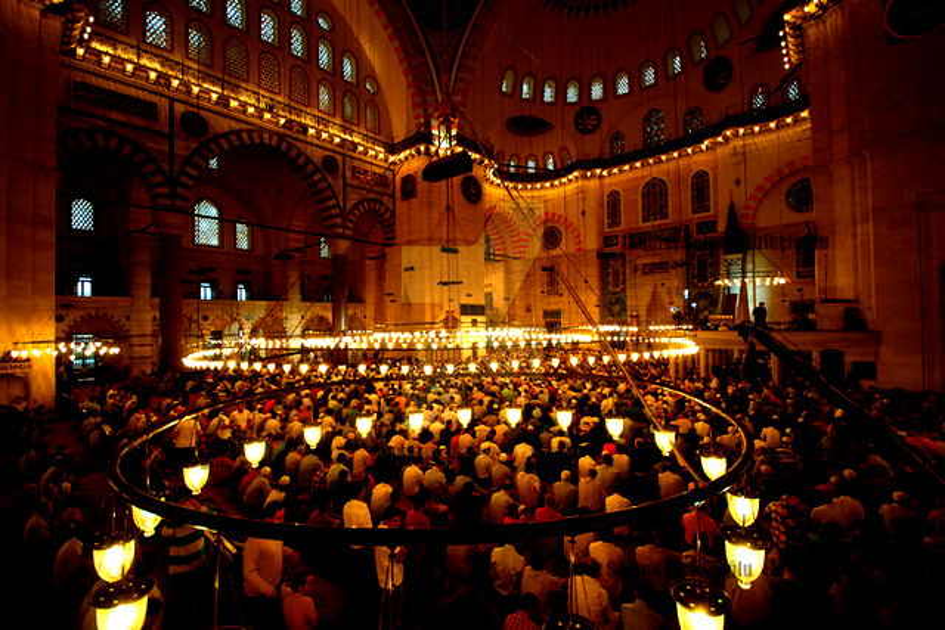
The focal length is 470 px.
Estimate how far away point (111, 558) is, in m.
1.85
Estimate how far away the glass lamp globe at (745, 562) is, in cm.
223.2
